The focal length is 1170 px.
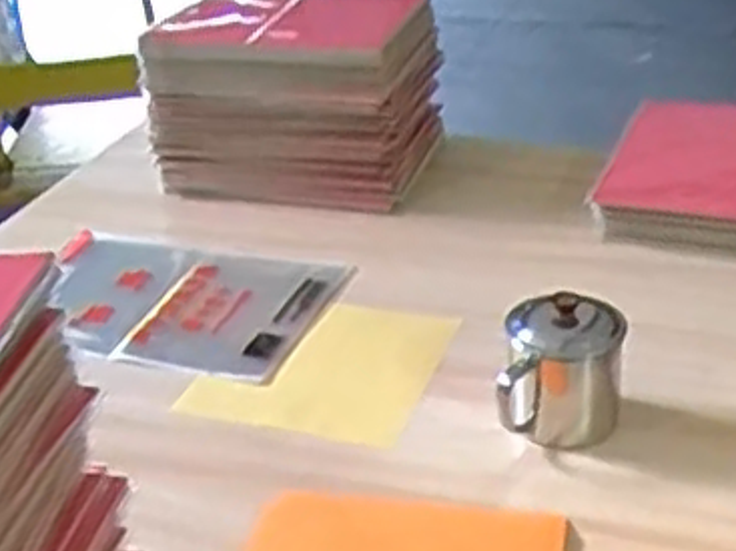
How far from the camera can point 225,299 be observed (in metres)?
1.128

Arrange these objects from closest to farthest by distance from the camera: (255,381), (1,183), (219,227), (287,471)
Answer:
(287,471)
(255,381)
(219,227)
(1,183)

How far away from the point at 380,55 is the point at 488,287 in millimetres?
286

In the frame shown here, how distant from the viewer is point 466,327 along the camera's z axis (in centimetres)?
106.7

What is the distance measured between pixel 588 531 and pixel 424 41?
0.670 m

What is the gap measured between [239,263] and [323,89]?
0.215 m

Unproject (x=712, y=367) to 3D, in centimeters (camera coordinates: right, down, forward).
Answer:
(29.3, 7.9, 101.7)

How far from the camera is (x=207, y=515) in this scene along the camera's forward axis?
0.848m

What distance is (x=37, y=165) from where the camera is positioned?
2648 millimetres

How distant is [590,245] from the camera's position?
1204 mm

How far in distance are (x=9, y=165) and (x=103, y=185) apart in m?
1.478

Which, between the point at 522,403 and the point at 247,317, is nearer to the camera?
the point at 522,403

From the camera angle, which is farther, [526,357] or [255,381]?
[255,381]

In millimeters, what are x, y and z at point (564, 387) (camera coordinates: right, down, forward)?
(151, 86, 913)

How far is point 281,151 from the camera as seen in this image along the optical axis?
1263mm

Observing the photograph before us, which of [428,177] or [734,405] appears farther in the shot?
[428,177]

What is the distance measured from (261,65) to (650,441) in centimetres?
57.9

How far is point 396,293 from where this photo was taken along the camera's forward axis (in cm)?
112.9

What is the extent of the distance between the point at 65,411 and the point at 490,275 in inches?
25.21

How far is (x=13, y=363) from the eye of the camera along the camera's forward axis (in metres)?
0.514

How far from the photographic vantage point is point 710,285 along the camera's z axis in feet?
3.723

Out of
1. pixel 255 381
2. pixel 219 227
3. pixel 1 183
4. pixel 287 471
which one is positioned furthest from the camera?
pixel 1 183

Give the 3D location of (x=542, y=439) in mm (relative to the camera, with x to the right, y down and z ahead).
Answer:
(135, 128, 920)
